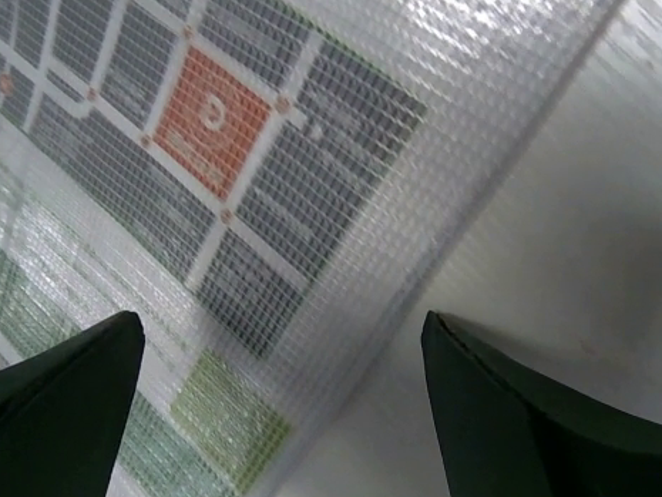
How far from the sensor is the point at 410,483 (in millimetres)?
160

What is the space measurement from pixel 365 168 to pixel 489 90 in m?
0.035

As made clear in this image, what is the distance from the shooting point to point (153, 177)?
7.01 inches

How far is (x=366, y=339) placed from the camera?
156 millimetres

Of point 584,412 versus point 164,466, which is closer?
point 584,412

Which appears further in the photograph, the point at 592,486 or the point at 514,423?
the point at 514,423

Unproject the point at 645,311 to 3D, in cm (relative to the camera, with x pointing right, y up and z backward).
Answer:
(6.9, -1.4, -12.4)

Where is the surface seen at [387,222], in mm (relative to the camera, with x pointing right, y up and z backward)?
(15, 7, -145)

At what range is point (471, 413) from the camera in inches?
4.33

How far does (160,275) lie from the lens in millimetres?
185

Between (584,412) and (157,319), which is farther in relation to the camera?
(157,319)

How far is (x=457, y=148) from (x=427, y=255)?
0.027m

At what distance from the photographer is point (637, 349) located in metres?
0.126

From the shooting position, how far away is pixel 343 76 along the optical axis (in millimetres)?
142

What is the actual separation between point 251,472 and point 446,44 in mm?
145

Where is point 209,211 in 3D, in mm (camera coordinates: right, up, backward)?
(-37, 11, -170)

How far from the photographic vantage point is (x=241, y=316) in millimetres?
173

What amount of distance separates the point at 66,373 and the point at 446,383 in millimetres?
81

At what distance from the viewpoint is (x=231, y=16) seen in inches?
5.99

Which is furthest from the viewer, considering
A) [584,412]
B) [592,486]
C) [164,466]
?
[164,466]

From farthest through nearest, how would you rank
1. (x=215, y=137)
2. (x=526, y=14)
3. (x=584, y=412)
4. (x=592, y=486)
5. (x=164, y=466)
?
(x=164, y=466) → (x=215, y=137) → (x=526, y=14) → (x=584, y=412) → (x=592, y=486)

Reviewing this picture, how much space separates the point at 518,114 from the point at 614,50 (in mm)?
22

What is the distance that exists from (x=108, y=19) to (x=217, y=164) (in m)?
0.059
